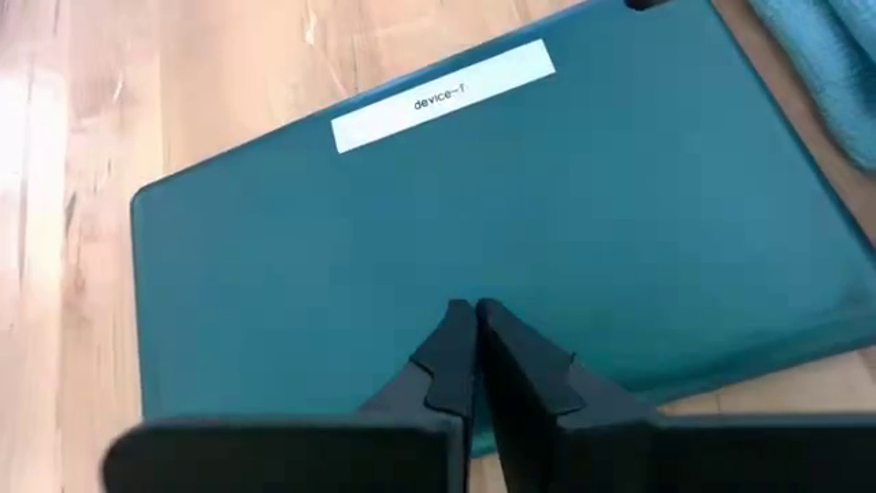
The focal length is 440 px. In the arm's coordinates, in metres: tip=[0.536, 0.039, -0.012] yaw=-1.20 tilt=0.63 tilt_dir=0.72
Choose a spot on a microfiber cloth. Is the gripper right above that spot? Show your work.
Microfiber cloth: at (835, 54)
Going straight down, the gripper lands at: (483, 327)
Error right in the picture ≈ 0.092 m
Error up in the picture ≈ 0.068 m
Picture right, in the arm's axes = (cos(yaw), sin(yaw)) = (cos(-1.20), sin(-1.20)) = (0.362, -0.932)
Picture up, in the arm's axes = (-sin(yaw), cos(yaw)) = (0.932, 0.362)
Move = error right * picture right + error up * picture up = 0.092 * (0.362, -0.932) + 0.068 * (0.932, 0.362) = (0.097, -0.061) m
Goal = tip + move = (0.536, 0.039) + (0.097, -0.061) = (0.633, -0.022) m
Distance to move = sqrt(0.097^2 + (-0.061)^2) = 0.115 m
Lined up (within 0.02 m)? 0.115 >= 0.02, so no
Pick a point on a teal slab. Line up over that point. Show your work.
Teal slab: at (612, 199)
Going straight down, the gripper lands at: (483, 327)
Error right in the picture ≈ 0.033 m
Error up in the picture ≈ 0.031 m
Picture right, in the arm's axes = (cos(yaw), sin(yaw)) = (cos(-1.20), sin(-1.20)) = (0.362, -0.932)
Picture up, in the arm's axes = (-sin(yaw), cos(yaw)) = (0.932, 0.362)
Move = error right * picture right + error up * picture up = 0.033 * (0.362, -0.932) + 0.031 * (0.932, 0.362) = (0.041, -0.020) m
Goal = tip + move = (0.536, 0.039) + (0.041, -0.020) = (0.577, 0.019) m
Distance to move = sqrt(0.041^2 + (-0.020)^2) = 0.046 m
Lined up to begin with (within 0.02 m)? 0.046 >= 0.02, so no
